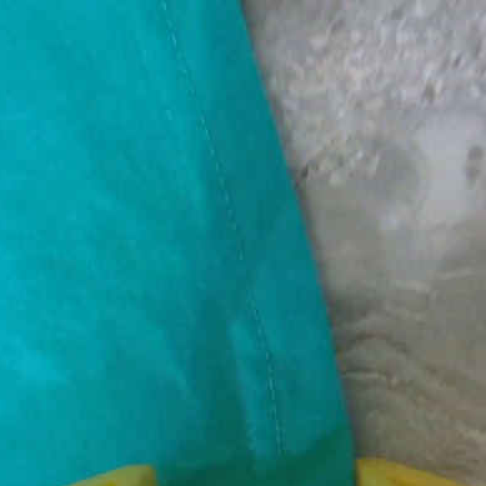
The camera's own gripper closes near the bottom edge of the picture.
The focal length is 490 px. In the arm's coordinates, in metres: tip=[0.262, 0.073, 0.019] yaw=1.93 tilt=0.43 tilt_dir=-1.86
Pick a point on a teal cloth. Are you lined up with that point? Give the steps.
Teal cloth: at (34, 250)
Where the gripper would land: (257, 477)
Error right in the picture ≈ -0.049 m
Error up in the picture ≈ 0.044 m
Picture right, in the arm's axes = (cos(yaw), sin(yaw)) = (cos(1.93), sin(1.93)) = (-0.352, 0.936)
Picture up, in the arm's axes = (-sin(yaw), cos(yaw)) = (-0.936, -0.352)
Move = error right · picture right + error up · picture up = -0.049 · (-0.352, 0.936) + 0.044 · (-0.936, -0.352) = (-0.024, -0.061) m
Goal = tip + move = (0.262, 0.073) + (-0.024, -0.061) = (0.238, 0.012) m
Length of the move = √((-0.024)² + (-0.061)²) = 0.066 m
Lined up (within 0.02 m)? 0.066 ≥ 0.02, so no
